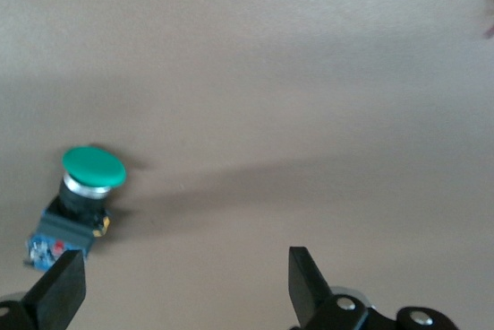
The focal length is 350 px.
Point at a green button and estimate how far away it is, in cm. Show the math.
Position in the image: (93, 166)
Opposite edges: (63, 166), (123, 166)
Apparent span = 123 - 63 = 60 px
Actual span ≈ 3.5 cm
Distance from the camera = focal length × actual span / apparent span = 350 × 3.5 / 60 = 20.4 cm
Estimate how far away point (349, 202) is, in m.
0.254
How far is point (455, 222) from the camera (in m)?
0.266
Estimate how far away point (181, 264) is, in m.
0.253
